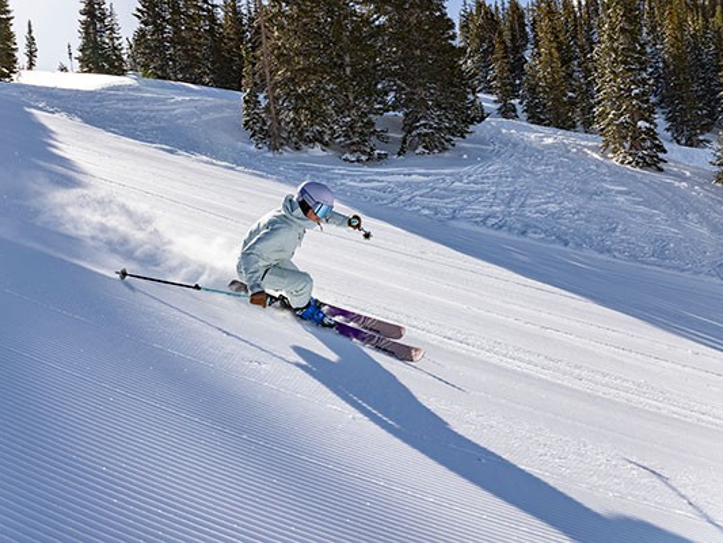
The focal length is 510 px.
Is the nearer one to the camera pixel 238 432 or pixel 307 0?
pixel 238 432

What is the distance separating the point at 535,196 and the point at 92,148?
13.9 m

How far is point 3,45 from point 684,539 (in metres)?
50.4

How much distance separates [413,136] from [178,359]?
68.4ft

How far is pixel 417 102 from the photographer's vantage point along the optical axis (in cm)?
2304

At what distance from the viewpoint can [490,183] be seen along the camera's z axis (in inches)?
726

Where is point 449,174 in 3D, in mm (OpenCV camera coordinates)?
(3335, -3674, 19358)

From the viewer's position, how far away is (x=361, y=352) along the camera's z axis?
5184 millimetres

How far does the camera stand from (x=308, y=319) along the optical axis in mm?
5736

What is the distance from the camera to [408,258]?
9488 millimetres

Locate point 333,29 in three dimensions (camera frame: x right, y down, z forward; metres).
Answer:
(-1.25, -10.62, 22.38)

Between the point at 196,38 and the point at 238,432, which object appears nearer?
the point at 238,432

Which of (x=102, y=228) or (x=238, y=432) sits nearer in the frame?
(x=238, y=432)

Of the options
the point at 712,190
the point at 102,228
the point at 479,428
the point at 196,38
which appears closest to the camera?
the point at 479,428

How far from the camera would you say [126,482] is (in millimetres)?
2591

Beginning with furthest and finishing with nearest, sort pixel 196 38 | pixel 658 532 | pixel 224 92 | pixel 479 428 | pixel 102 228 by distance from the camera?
pixel 196 38 > pixel 224 92 > pixel 102 228 > pixel 479 428 > pixel 658 532

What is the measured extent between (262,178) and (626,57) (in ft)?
63.1

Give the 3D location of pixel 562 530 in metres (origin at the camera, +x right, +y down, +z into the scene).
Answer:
(1.20, 1.54, 3.05)

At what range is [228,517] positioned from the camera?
251 centimetres

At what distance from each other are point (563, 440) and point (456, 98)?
23.2 metres

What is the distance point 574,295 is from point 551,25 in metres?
55.8

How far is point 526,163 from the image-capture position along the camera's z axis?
71.1 feet

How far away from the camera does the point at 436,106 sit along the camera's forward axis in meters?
23.3
